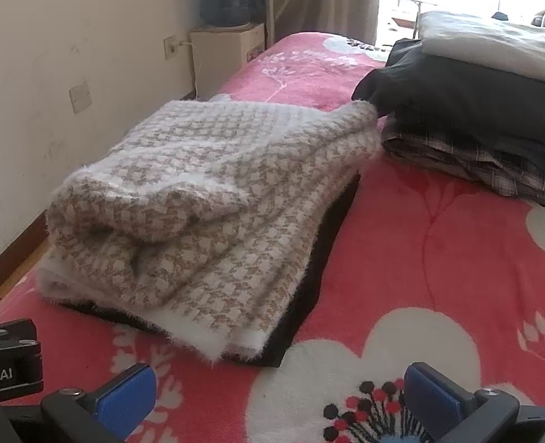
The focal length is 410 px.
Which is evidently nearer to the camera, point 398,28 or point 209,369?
point 209,369

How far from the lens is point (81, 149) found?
120.2 cm

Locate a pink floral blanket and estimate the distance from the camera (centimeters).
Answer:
(478,289), 32.3 centimeters

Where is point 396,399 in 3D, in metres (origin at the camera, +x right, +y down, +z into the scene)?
(0.083, 0.117, 0.250)

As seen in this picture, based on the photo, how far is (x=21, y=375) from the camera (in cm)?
11.8

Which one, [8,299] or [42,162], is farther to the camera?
[42,162]

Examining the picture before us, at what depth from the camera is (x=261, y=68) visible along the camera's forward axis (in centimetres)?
73.0

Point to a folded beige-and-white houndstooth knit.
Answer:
(206,221)

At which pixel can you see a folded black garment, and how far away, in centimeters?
(312,293), 31.8 centimeters

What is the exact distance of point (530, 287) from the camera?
321 mm

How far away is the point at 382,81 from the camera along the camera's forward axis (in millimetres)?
421

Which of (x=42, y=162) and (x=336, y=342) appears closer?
(x=336, y=342)

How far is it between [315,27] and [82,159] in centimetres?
106.5

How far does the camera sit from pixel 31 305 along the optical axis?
318mm

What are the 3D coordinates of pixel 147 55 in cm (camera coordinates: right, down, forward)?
(-44.4, -60.5, 135.8)

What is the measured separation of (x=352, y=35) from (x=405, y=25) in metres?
0.868

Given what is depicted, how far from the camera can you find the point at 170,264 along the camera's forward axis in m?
0.258

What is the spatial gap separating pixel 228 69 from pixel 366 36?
1.876ft

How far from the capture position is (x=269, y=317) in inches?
10.69

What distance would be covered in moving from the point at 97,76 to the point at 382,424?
127.0 centimetres
